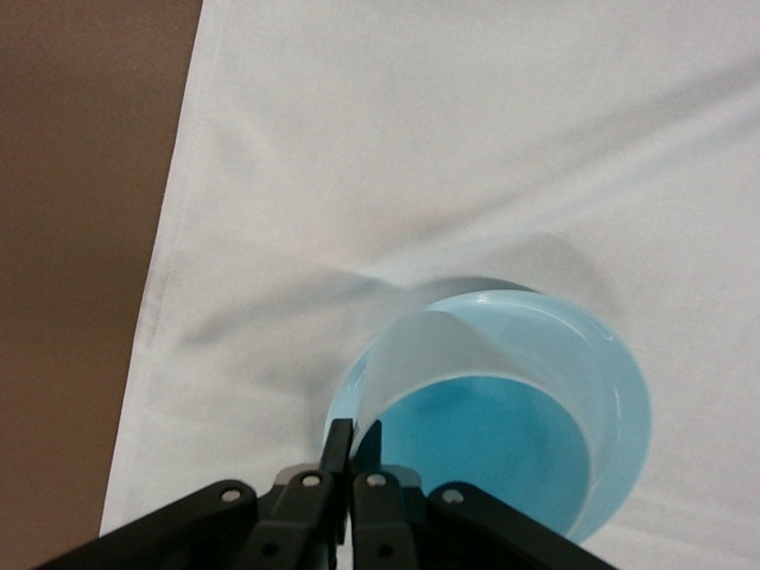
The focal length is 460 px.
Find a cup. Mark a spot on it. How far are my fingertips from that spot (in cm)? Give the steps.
Where the fingertips would meet: at (354, 464), depth ≈ 16.4 cm
Cup: at (507, 392), depth ≈ 23.5 cm
Forward = object depth − fingertip depth = 23.5 − 16.4 = 7.1 cm
Right of the fingertips ≈ 7.4 cm
Down from the fingertips ≈ -1.0 cm
Total distance = √(forward² + right² + down²) = √(7.1² + 7.4² + (-1.0)²) = 10.3 cm
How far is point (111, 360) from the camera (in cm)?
25.5
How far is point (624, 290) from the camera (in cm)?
25.7
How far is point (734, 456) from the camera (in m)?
0.291
